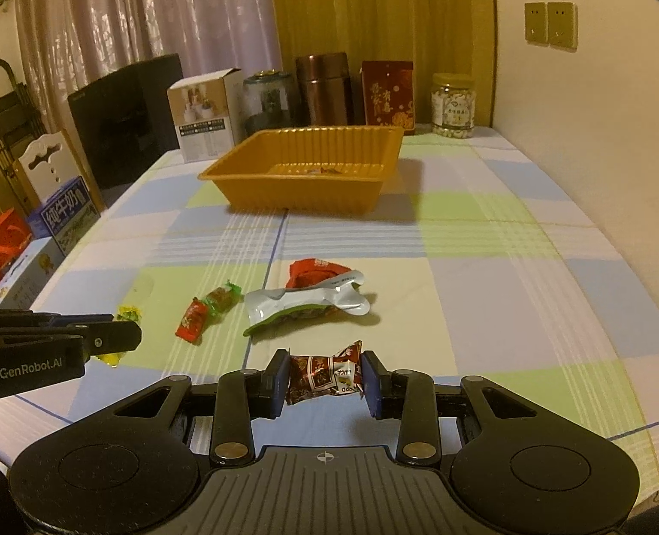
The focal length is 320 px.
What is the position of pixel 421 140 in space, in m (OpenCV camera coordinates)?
(0.193, -0.267, 0.621)

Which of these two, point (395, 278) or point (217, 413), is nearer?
point (217, 413)

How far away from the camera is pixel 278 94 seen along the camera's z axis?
1.936 ft

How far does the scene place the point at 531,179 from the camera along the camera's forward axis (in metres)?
0.471

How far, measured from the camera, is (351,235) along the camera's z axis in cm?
38.6

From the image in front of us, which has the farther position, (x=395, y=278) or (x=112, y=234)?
(x=112, y=234)

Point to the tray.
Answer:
(300, 172)

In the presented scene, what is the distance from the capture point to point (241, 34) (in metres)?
1.213

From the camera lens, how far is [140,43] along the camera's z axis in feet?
3.722

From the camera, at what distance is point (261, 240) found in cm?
39.8

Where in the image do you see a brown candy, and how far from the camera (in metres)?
[323, 374], 0.132 metres

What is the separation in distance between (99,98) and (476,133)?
1.065 meters

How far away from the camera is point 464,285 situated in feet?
0.993

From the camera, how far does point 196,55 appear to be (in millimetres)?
1258

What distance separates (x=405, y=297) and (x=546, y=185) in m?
0.387

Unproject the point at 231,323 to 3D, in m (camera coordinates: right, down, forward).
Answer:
(-0.094, 0.054, 0.296)

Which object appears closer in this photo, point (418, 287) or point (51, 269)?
point (418, 287)

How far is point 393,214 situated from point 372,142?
0.582ft

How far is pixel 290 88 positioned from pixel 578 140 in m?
0.560
